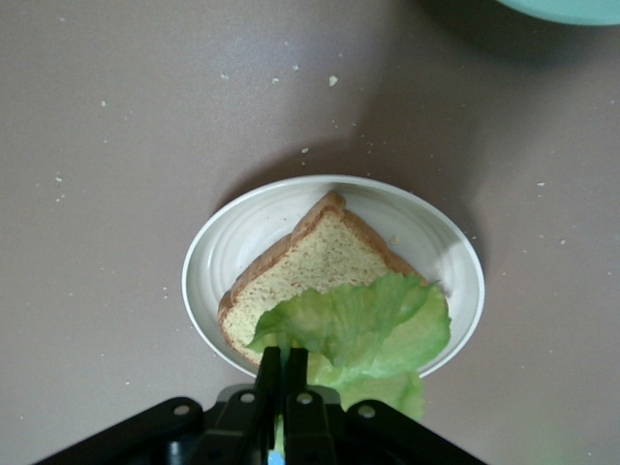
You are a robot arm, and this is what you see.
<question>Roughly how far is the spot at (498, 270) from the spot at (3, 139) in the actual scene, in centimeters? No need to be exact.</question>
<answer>33 cm</answer>
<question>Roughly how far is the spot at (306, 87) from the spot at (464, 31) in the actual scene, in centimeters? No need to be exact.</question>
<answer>8 cm</answer>
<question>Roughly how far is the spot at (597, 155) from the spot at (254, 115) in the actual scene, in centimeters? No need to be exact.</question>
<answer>19 cm</answer>
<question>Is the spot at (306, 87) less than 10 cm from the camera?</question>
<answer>no</answer>
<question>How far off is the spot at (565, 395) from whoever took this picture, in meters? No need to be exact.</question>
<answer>0.33 m</answer>
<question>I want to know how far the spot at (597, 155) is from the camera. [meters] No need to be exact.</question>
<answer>0.20 m</answer>
